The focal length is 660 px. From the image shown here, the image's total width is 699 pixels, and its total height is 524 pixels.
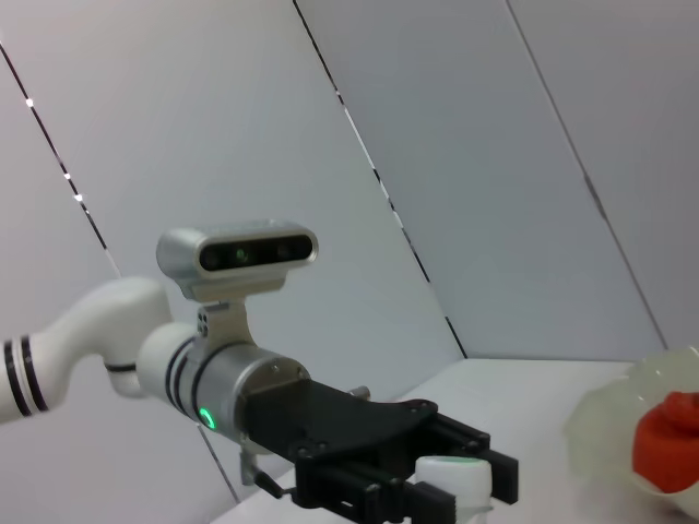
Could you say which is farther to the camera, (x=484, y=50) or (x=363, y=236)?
(x=363, y=236)

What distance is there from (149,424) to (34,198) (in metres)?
0.32

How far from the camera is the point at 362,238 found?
3.243ft

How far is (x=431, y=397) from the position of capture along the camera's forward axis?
927mm

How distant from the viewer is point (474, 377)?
3.035 feet

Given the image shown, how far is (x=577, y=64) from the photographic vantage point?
59.7cm

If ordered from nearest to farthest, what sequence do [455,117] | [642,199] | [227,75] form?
1. [642,199]
2. [455,117]
3. [227,75]

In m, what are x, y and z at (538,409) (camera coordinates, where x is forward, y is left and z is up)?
(0.725, -0.198, -0.160)

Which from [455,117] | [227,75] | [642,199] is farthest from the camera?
[227,75]

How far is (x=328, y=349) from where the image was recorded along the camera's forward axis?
3.157 ft

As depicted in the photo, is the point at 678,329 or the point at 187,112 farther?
the point at 187,112

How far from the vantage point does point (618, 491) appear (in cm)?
51.1

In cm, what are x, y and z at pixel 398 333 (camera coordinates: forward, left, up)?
(100.4, -6.2, -10.6)

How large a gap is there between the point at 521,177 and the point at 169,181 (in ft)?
1.51

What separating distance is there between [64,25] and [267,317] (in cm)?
45.8

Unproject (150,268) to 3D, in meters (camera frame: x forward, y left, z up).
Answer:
(0.877, 0.273, -0.006)

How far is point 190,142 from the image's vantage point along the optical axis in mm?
901

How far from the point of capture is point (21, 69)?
82.7 centimetres

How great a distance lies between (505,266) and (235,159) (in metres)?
0.40

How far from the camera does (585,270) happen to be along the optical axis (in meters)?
0.72

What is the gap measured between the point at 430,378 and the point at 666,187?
52.3 cm

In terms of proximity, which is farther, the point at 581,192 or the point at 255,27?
the point at 255,27

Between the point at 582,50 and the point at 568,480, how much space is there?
371mm
